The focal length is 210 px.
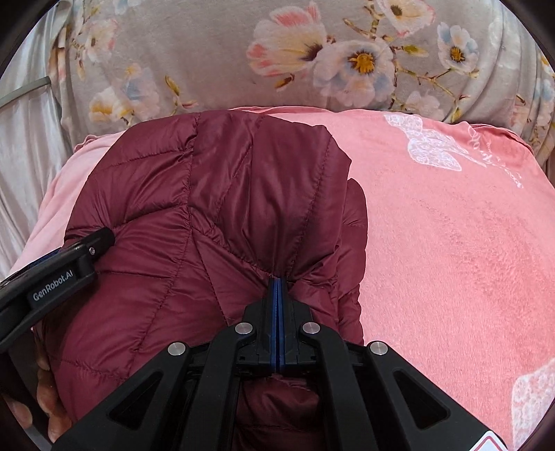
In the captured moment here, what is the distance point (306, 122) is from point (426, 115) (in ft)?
1.232

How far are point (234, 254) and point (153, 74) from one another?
581 millimetres

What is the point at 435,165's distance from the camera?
271mm

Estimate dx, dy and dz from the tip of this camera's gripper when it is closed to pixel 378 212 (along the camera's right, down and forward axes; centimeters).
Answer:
(10.2, -5.7, 7.4)

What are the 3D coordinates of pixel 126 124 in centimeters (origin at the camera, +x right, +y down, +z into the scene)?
(-48.1, -34.0, 48.3)

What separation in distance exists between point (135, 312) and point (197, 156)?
110mm

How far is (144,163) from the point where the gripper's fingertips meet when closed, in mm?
140

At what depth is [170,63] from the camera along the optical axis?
35.4 centimetres

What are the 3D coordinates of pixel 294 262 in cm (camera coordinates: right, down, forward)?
(0.8, 1.6, 11.2)

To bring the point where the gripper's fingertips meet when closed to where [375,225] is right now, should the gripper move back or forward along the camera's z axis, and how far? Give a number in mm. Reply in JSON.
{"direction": "forward", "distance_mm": 61}

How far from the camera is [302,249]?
11.0 cm

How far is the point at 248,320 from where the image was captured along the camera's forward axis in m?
0.081

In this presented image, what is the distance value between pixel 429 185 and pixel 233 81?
18.28 inches

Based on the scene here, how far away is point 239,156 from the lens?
4.93 inches

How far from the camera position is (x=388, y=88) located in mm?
409

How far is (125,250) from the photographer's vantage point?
118 mm

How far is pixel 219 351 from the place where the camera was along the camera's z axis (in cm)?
6.0

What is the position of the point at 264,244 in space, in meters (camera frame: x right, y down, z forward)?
(-0.008, 0.006, 0.114)

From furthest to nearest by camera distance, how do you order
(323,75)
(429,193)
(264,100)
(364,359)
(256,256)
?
(264,100), (323,75), (429,193), (256,256), (364,359)

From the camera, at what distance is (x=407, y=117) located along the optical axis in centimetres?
40.9

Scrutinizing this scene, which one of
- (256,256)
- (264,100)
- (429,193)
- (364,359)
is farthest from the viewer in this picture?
(264,100)

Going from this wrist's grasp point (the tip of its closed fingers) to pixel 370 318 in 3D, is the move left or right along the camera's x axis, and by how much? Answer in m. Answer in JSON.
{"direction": "right", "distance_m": 0.061}

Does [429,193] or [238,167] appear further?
[429,193]

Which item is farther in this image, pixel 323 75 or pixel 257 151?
pixel 323 75

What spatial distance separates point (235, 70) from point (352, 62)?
0.889ft

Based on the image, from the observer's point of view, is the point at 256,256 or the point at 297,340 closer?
the point at 297,340

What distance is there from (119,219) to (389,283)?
21.2 cm
